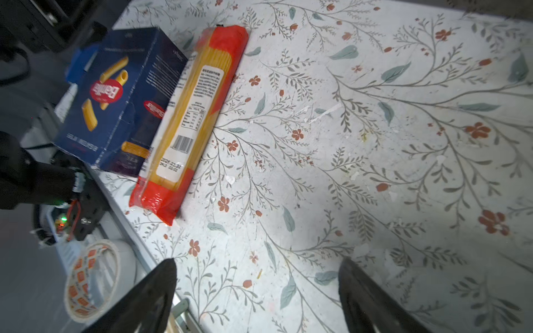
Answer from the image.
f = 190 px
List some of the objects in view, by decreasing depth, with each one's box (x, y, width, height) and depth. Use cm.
1. white tape roll: [64, 240, 72, 83], 27.2 cm
2. red spaghetti package: [129, 26, 119, 199], 25.3 cm
3. blue pasta box: [54, 27, 133, 149], 24.9 cm

